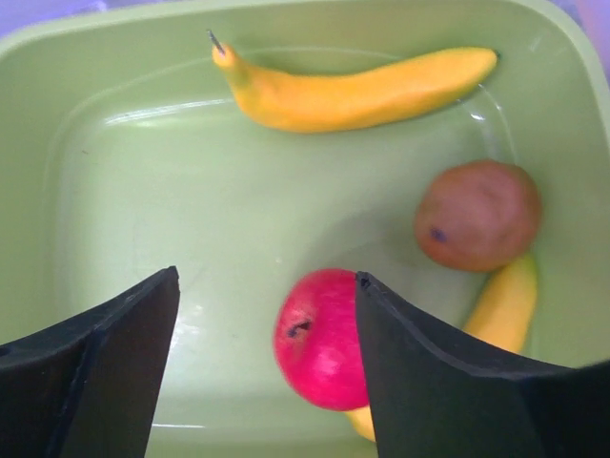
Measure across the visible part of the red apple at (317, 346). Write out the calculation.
True size ≈ 7.1 cm
Endpoints: (310, 273), (324, 407)
Size in pixels = √((324 − 310)² + (407 − 273)²) = 135 px
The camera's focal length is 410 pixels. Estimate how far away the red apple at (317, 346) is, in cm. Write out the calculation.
Distance = focal length × true size / size in pixels = 410 × 7.1 / 135 = 21.6 cm
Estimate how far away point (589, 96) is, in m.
0.208
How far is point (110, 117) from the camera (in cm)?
28.8
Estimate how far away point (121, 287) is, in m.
0.285
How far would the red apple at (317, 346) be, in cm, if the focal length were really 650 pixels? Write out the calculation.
Distance = focal length × true size / size in pixels = 650 × 7.1 / 135 = 34.2 cm
